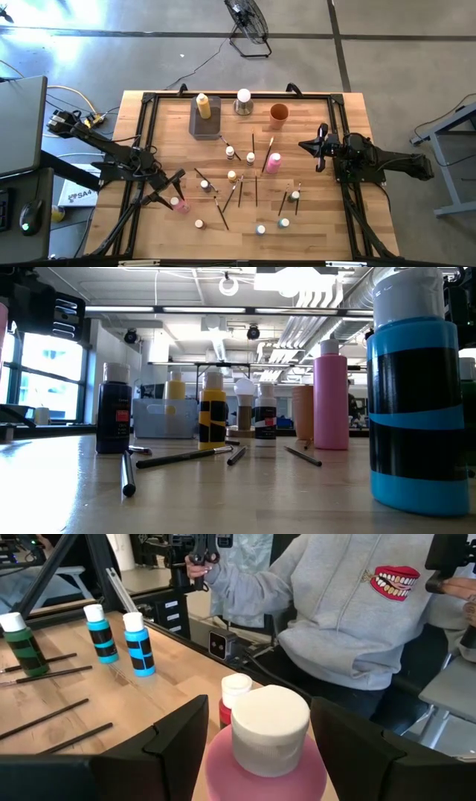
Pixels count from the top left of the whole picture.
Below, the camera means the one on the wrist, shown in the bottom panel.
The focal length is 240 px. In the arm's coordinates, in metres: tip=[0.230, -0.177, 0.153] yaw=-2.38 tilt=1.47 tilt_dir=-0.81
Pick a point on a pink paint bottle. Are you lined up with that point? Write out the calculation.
Pink paint bottle: at (268, 749)
Spot straight below the gripper: (261, 711)
Gap right in the picture ≈ 0.000 m
Gap up in the picture ≈ -0.026 m
Picture right, in the arm's axes = (cos(yaw), sin(yaw)) = (cos(-2.38), sin(-2.38)) = (-0.724, -0.690)
Picture up, in the arm's axes = (-sin(yaw), cos(yaw)) = (0.690, -0.724)
Move = gap right × picture right + gap up × picture up = 0.000 × (-0.724, -0.690) + (-0.026) × (0.690, -0.724) = (-0.018, 0.019) m
Target = tip + move = (0.230, -0.177) + (-0.018, 0.019) = (0.212, -0.158) m
Distance to move = √((-0.018)² + 0.019²) = 0.026 m
Lined up (within 0.02 m)? 0.026 ≥ 0.02, so no
